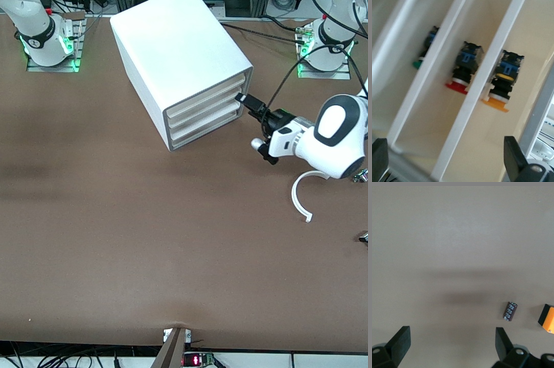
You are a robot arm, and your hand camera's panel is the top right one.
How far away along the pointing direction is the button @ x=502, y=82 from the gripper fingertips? Approximately 0.105 m.
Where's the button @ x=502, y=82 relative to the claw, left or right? Right.
